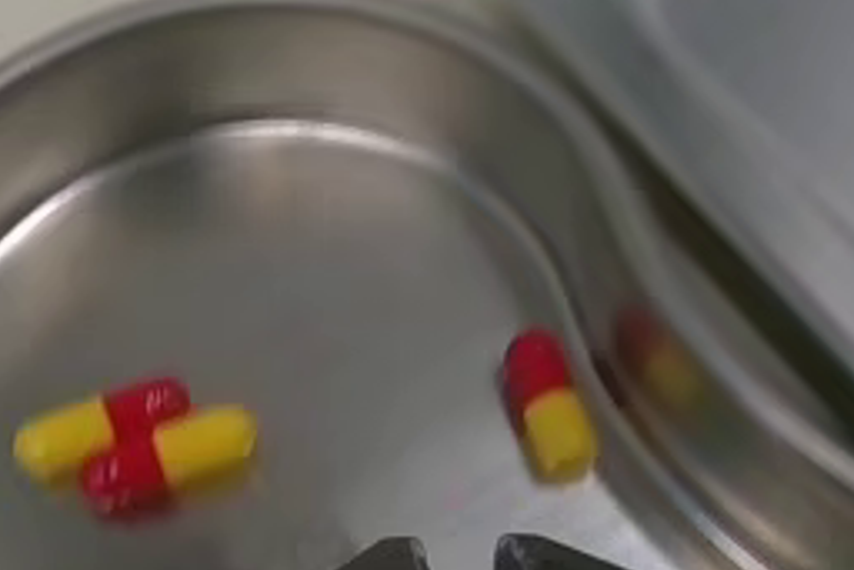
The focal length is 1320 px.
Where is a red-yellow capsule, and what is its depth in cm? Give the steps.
Location: (545, 408)
Opposite edges: (519, 337), (573, 477)
Size in the image = sqrt((573 - 519)^2 + (477 - 337)^2) = 150 px
Physical size: about 1.9 cm
Depth = focal length * physical size / size in the image = 1320 * 1.9 / 150 = 16.7 cm
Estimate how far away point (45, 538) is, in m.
0.162
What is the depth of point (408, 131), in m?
0.182
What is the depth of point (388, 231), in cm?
17.9
